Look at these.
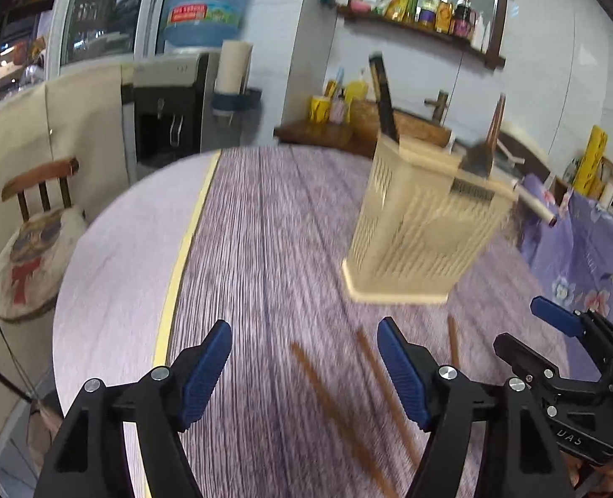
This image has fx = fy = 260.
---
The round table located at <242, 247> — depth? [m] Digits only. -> 0.292
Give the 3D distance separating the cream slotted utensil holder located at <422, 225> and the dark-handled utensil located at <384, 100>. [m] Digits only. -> 0.108
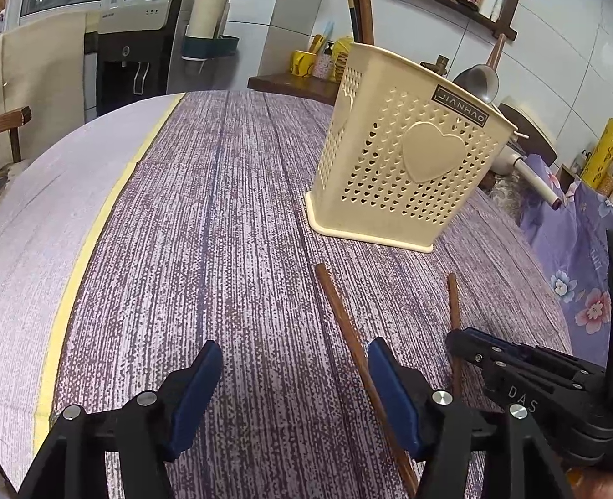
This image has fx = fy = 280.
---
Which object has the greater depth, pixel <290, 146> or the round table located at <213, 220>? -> pixel <290, 146>
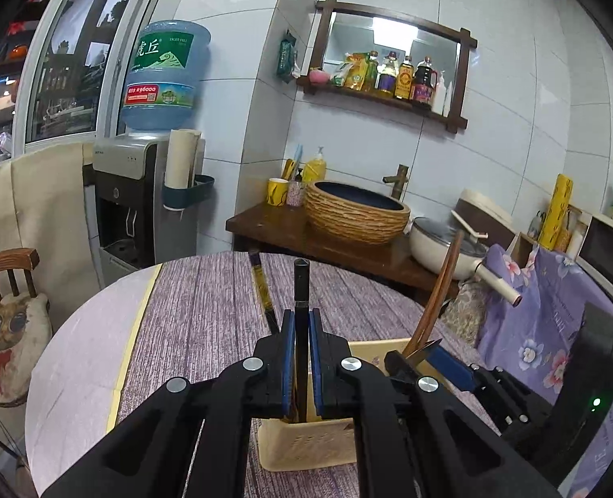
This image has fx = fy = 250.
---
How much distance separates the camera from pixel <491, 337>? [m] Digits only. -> 0.581
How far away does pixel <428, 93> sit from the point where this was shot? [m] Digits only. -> 0.757
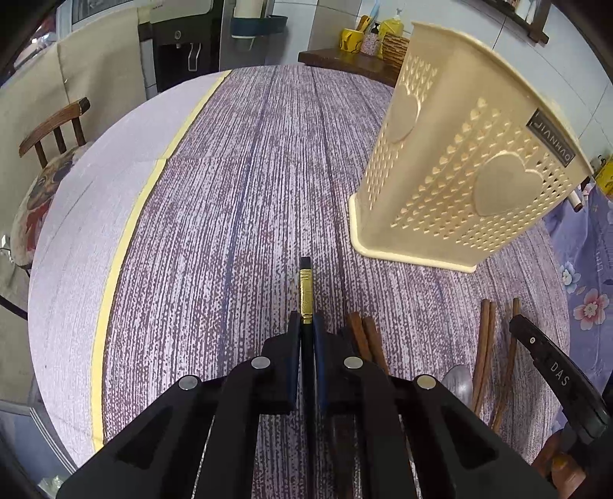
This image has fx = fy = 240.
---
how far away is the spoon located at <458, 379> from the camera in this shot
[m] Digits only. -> 0.133
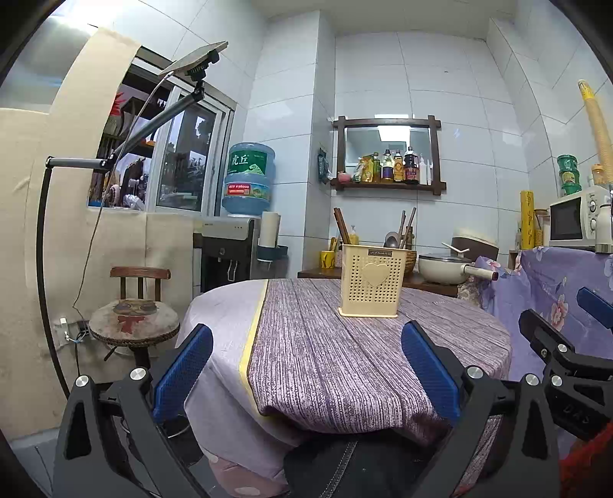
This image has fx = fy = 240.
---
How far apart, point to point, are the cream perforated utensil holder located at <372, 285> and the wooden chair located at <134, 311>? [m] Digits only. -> 0.726
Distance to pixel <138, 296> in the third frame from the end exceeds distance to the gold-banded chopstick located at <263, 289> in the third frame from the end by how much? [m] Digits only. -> 0.207
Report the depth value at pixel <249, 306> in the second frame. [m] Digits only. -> 0.167
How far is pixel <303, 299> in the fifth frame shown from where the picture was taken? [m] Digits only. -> 0.623
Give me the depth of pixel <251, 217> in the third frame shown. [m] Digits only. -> 0.847
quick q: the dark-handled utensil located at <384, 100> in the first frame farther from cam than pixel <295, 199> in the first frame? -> No
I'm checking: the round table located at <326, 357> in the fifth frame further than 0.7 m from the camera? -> No
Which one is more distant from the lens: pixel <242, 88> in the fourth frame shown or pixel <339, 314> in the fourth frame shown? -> pixel <242, 88> in the fourth frame shown
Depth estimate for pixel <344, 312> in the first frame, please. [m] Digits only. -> 0.244
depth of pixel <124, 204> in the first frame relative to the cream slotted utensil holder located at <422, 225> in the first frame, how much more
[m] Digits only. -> 0.115
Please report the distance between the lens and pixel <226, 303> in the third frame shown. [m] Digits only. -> 0.422
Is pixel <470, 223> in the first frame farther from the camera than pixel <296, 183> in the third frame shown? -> No
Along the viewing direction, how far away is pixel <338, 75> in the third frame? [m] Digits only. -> 0.846
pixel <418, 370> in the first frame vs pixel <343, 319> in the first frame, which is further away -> pixel <343, 319> in the first frame
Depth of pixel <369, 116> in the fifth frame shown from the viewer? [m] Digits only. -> 1.454
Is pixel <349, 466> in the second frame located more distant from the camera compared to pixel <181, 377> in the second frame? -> Yes
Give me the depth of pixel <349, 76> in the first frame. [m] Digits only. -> 0.988
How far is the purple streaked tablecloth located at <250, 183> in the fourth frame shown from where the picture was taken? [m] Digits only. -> 0.188
